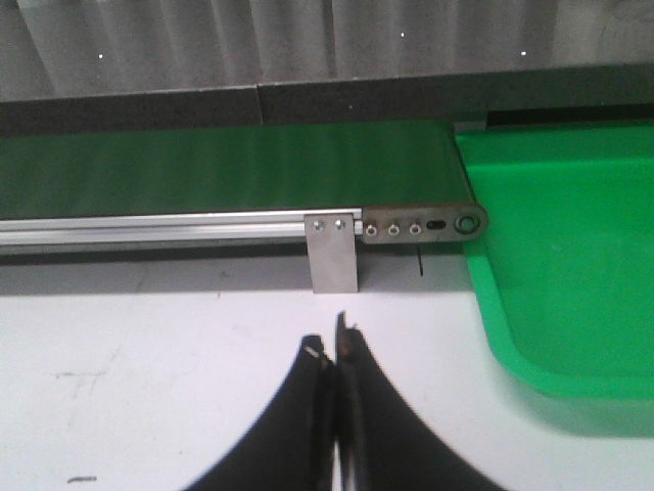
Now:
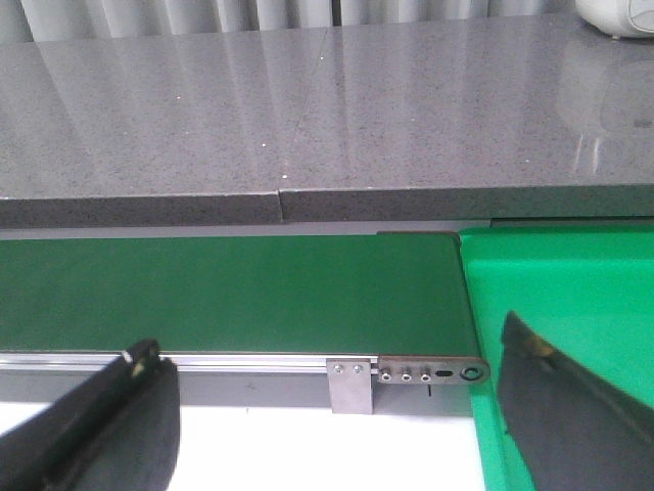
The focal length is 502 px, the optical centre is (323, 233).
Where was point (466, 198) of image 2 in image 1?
[459, 88]
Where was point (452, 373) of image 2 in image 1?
[444, 225]
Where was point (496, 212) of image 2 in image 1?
[491, 104]
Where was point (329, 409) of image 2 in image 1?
[310, 290]
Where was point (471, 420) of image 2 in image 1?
[468, 291]
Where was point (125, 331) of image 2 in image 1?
[80, 202]
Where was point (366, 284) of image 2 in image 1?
[350, 158]
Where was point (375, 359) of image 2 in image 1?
[359, 213]
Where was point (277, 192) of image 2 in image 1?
[255, 86]
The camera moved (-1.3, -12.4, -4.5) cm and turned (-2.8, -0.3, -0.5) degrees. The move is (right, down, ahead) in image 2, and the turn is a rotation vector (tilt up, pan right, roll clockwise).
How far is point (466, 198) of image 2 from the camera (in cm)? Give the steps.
Match in image 1: (459, 88)
Lens distortion: small
With the camera's turn undone = (459, 88) rotated by (2.8, 0.3, 0.5) degrees = (465, 62)
Parallax in y = 62 - 198 = -136 px
Pixels from centre = 62 - 233 = -171 px
Depth = (focal length × move down - pixels from centre × move ahead) / parallax = (502 × (-12.4) - (-171) × (-4.5)) / (-136) = (-6224.8 - 769.5) / (-136) = -6994.3 / (-136) = 51.4 cm
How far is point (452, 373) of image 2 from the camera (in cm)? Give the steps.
Match in image 1: (444, 225)
Lens distortion: small
With the camera's turn undone = (444, 225) rotated by (2.8, 0.3, 0.5) degrees = (447, 201)
Parallax in y = 201 - 373 = -172 px
Pixels from centre = 201 - 233 = -32 px
Depth = (focal length × move down - pixels from centre × move ahead) / parallax = (502 × (-12.4) - (-32) × (-4.5)) / (-172) = (-6224.8 - 144) / (-172) = -6368.8 / (-172) = 37.0 cm
